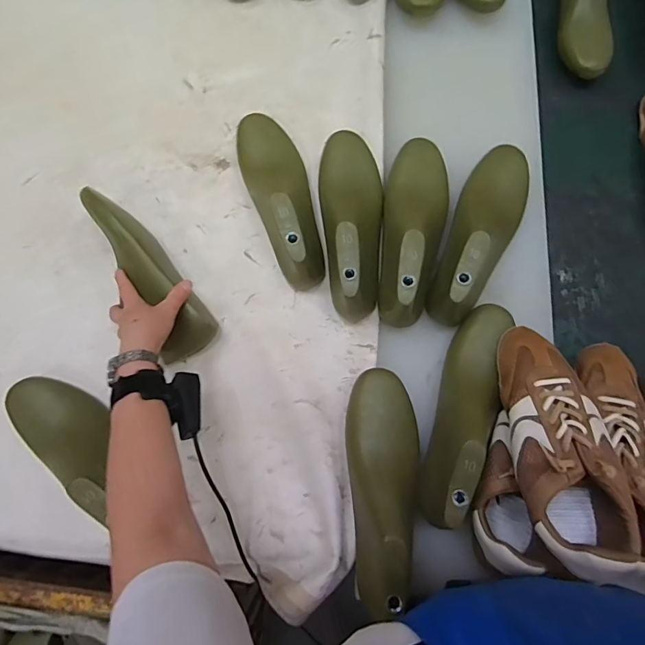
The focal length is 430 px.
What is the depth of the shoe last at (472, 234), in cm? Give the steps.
Opposite edges: (511, 145), (451, 326)
Real span ≈ 24.6 cm
Span in pixels = √((511 − 451)² + (326 − 145)²) = 191 px
Distance from the camera = focal length × real span ÷ span in pixels = 430 × 24.6 ÷ 191 = 55.4 cm
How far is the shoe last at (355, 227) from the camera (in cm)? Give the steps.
Opposite edges: (350, 131), (350, 323)
Real span ≈ 25.1 cm
Span in pixels = 323 − 131 = 192 px
Distance from the camera = focal length × real span ÷ span in pixels = 430 × 25.1 ÷ 192 = 56.2 cm
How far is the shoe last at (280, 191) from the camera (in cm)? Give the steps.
Opposite edges: (249, 113), (320, 283)
Real span ≈ 24.8 cm
Span in pixels = √((320 − 249)² + (283 − 113)²) = 184 px
Distance from the camera = focal length × real span ÷ span in pixels = 430 × 24.8 ÷ 184 = 58.0 cm
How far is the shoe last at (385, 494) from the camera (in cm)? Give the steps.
Opposite edges: (381, 368), (381, 619)
Real span ≈ 28.4 cm
Span in pixels = 619 − 368 = 251 px
Distance from the camera = focal length × real span ÷ span in pixels = 430 × 28.4 ÷ 251 = 48.7 cm
